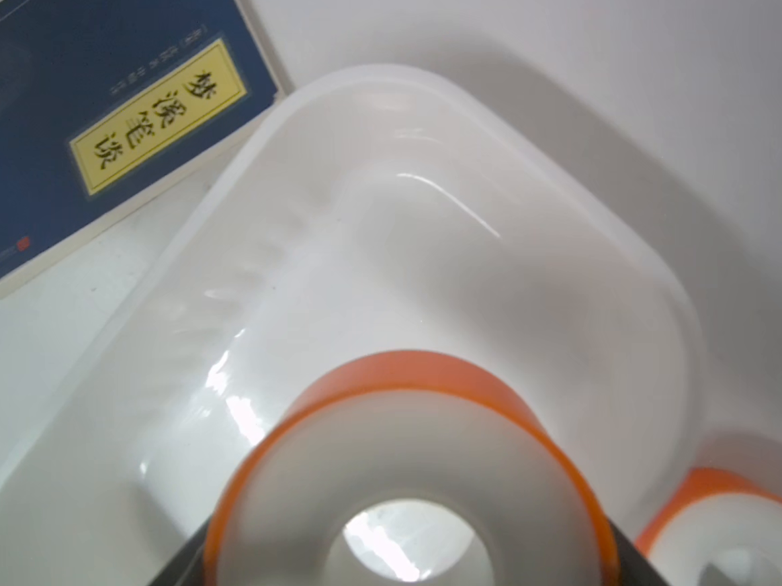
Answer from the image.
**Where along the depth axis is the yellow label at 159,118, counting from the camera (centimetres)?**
21.9 centimetres

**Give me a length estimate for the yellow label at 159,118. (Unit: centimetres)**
9.1 centimetres

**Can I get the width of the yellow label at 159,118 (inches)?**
1.1 inches

